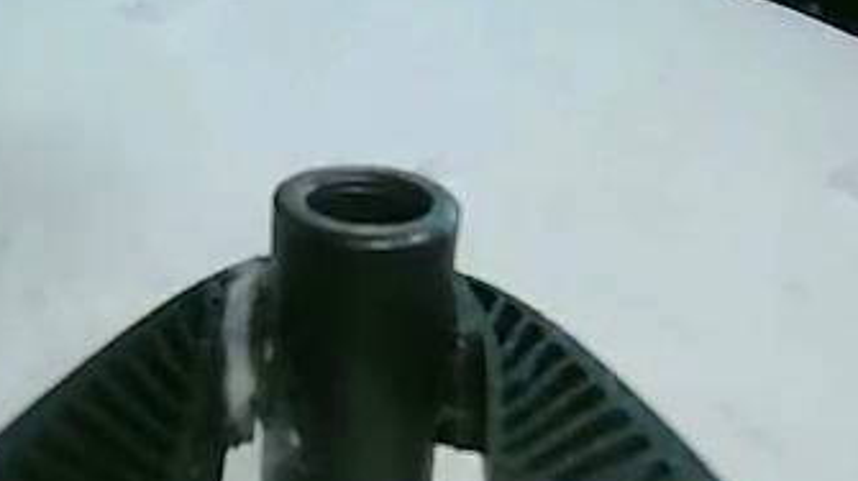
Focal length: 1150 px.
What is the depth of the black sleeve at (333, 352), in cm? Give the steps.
Physical span ≈ 2.3 cm
Endpoints: (251, 339), (456, 373)
Span in pixels = √((456 - 251)² + (373 - 339)²) = 208 px
Depth = focal length · physical span / span in pixels = 1150 · 2.3 / 208 = 12.7 cm
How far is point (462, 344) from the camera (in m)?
0.13
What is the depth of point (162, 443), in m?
0.10
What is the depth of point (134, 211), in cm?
32.4
